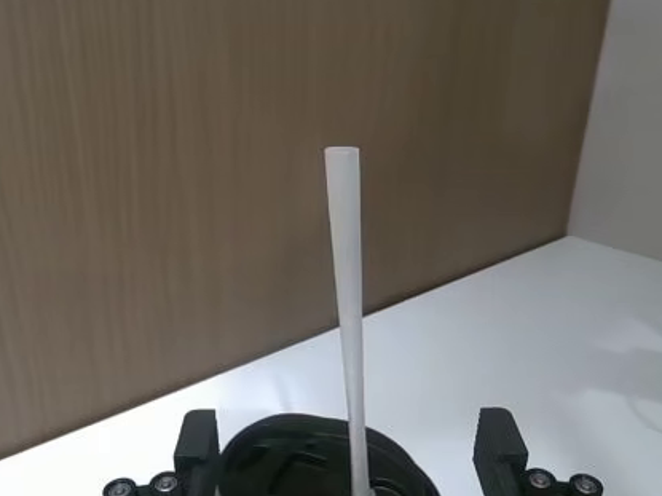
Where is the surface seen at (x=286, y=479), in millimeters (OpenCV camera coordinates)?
(-15, 78, 207)

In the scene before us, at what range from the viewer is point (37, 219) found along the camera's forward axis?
349 mm

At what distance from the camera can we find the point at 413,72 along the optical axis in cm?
52.8

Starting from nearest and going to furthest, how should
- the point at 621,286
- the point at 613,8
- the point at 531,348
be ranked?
the point at 531,348, the point at 621,286, the point at 613,8

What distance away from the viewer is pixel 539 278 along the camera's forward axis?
684 mm

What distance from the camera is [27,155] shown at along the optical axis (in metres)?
0.34

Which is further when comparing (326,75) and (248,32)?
(326,75)

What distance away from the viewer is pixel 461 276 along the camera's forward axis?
679 millimetres

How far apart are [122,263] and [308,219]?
0.16 meters

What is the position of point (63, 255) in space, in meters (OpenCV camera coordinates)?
(-0.156, 0.005, 0.365)

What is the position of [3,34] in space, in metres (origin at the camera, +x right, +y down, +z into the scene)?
(-0.160, -0.104, 0.314)

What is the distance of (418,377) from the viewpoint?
18.94 inches

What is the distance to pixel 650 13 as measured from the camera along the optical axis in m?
0.70

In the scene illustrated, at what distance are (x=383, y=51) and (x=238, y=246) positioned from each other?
189 mm

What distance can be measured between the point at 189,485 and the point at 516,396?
355 millimetres

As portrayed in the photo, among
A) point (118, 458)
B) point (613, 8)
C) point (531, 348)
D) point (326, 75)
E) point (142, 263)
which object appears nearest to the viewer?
point (118, 458)

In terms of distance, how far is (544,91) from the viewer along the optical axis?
680 mm

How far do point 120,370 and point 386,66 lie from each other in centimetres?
30.4

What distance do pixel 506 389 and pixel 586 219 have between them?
0.41 metres

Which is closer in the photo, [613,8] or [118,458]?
[118,458]

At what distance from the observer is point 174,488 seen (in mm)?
152

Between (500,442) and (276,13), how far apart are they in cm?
33.7

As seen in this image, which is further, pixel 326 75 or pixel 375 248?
pixel 375 248
